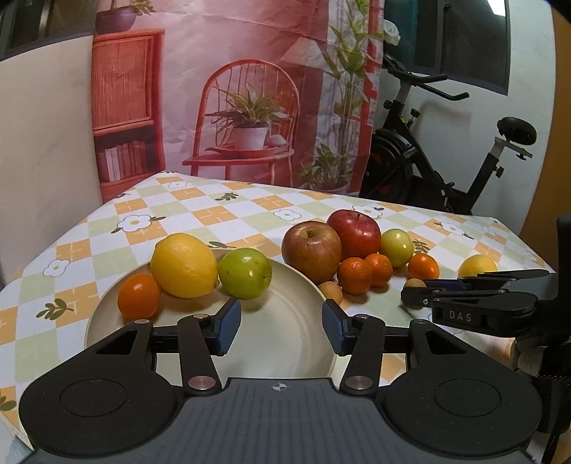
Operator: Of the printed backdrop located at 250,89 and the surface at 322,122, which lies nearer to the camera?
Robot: printed backdrop located at 250,89
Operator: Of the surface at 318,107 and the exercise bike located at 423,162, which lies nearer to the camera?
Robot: surface at 318,107
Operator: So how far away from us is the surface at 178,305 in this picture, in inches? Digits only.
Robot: 9.4
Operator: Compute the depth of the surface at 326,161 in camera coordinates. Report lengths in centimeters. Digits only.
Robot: 124.4
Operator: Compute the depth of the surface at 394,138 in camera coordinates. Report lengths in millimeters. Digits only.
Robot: 1320
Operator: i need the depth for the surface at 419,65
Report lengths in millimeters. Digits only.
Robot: 1401
